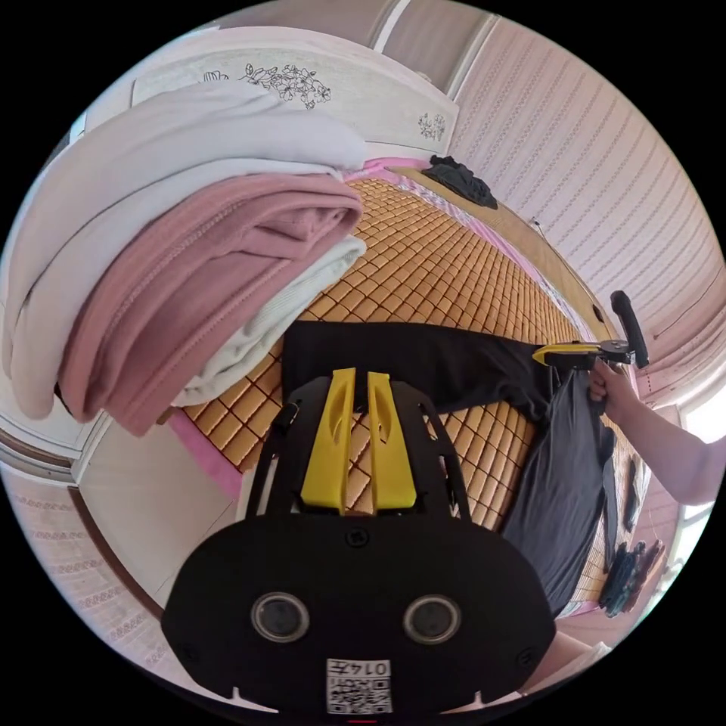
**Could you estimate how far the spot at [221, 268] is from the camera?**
11 cm

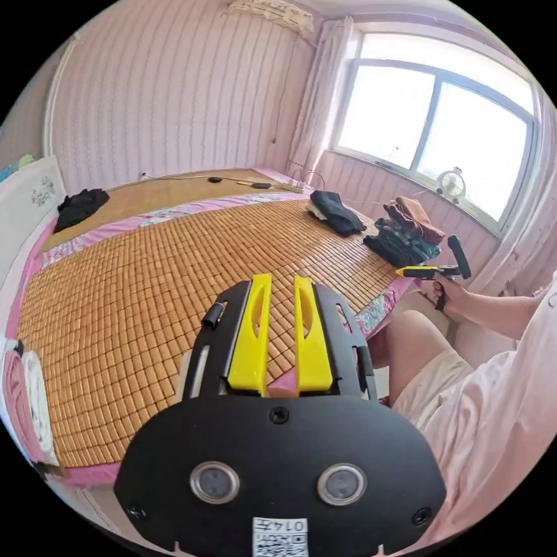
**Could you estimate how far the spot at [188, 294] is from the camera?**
48 cm

